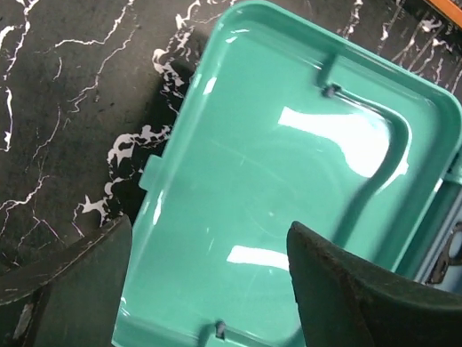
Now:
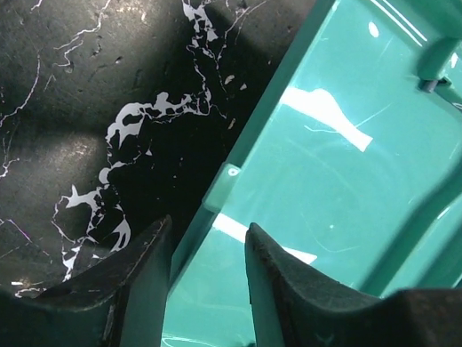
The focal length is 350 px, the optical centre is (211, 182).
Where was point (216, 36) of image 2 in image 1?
[182, 82]
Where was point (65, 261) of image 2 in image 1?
hidden
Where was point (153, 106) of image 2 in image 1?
[140, 135]
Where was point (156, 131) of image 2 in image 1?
[145, 154]
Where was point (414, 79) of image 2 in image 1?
[316, 89]
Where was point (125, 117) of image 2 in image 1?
[120, 145]
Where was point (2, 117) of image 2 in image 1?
[37, 147]
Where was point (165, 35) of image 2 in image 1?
[143, 85]
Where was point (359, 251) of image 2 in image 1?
hidden
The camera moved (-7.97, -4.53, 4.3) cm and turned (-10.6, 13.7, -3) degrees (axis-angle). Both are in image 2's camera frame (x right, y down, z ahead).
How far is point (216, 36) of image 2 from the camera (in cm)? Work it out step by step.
In image 1: (182, 82)
Lens distortion: small
With the camera's turn undone = (182, 82) rotated by (10.6, -13.7, 3) degrees = (96, -4)
Parallax in x = 96 − 216 = -120 px
Pixels from centre = 96 − 211 = -115 px
Depth = (focal length × move right − pixels from centre × move ahead) / parallax = (350 × (-7.97) − (-115) × 4.3) / (-120) = (-2789.5 − (-494.5)) / (-120) = -2295 / (-120) = 19.1 cm
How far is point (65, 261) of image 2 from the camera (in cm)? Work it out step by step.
In image 1: hidden, so can't triangulate
Depth ≈ 21.0 cm
